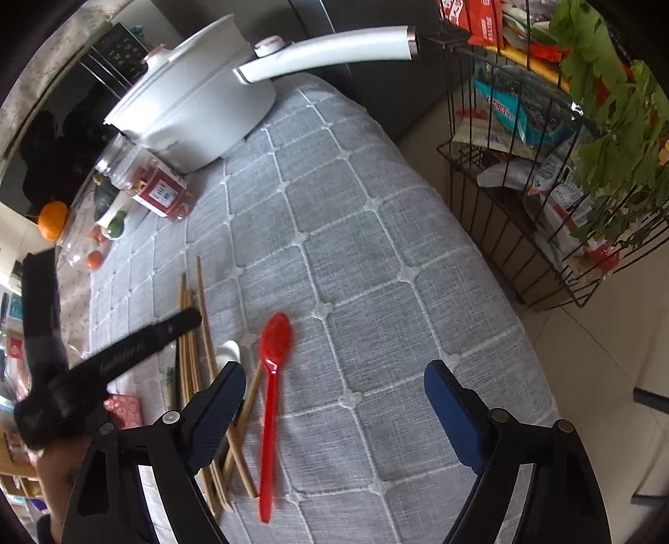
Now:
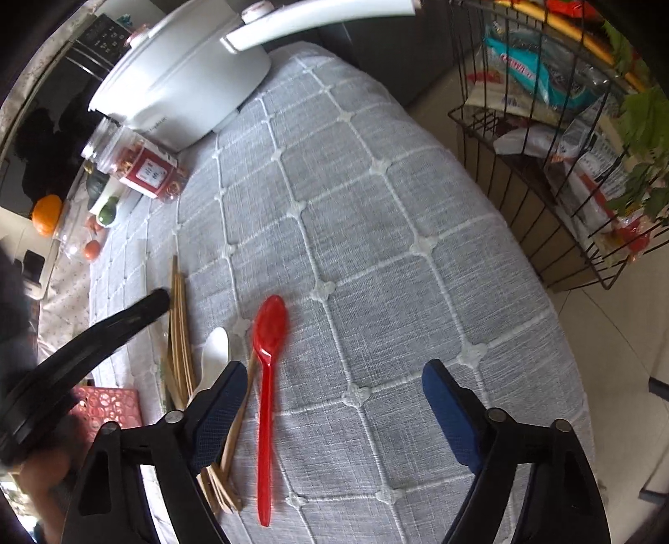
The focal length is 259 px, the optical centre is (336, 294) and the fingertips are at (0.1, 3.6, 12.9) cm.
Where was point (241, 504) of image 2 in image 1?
[242, 502]
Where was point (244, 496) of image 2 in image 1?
[246, 495]
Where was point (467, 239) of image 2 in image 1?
[445, 268]
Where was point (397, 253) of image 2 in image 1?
[386, 279]
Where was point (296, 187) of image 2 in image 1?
[300, 219]
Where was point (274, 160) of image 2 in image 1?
[279, 191]
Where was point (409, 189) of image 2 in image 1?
[397, 225]
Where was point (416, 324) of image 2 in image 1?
[401, 338]
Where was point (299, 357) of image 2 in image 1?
[301, 367]
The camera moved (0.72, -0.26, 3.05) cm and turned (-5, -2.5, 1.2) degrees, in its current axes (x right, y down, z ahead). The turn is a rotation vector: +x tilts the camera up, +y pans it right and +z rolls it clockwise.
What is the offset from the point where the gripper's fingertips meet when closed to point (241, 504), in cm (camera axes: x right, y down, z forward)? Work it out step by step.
Same point in image 1: (242, 502)
Lens distortion: large, but it mostly cancels out here
Without the rotation = (242, 502) rotated by (5, 2.5, -1.2) degrees = (264, 466)
Parallax in y = 466 - 504 = -38 px
Pixels from centre = 466 - 294 = 172 px
Depth = (focal length · move down - pixels from centre · move ahead) / parallax = (259 · (-0.26) - 172 · 3.05) / (-38) = (-67.34 - 524.6) / (-38) = -591.94 / (-38) = 15.6 cm
Right of the camera ≈ -8.1 cm
Down from the camera ≈ 18.0 cm
From the fingertips = (right, down, depth) - fingertips = (-8.1, 18.0, 15.6) - (0.1, 3.6, 12.9) = (-8.2, 14.4, 2.7) cm
Is that point where the fingertips would close? no
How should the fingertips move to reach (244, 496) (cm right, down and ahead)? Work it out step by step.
Same point in image 1: (246, 495)
Lens distortion: large, but it mostly cancels out here
Without the rotation = (246, 495) rotated by (5, 2.5, -1.2) degrees = (267, 460)
Parallax in y = 460 - 496 = -36 px
Pixels from centre = 460 - 294 = 166 px
Depth = (focal length · move down - pixels from centre · move ahead) / parallax = (259 · (-0.26) - 166 · 3.05) / (-36) = (-67.34 - 506.3) / (-36) = -573.64 / (-36) = 15.9 cm
Right of the camera ≈ -7.8 cm
Down from the camera ≈ 17.1 cm
From the fingertips = (right, down, depth) - fingertips = (-7.8, 17.1, 15.9) - (0.1, 3.6, 12.9) = (-7.9, 13.5, 3.0) cm
Is that point where the fingertips would close? no
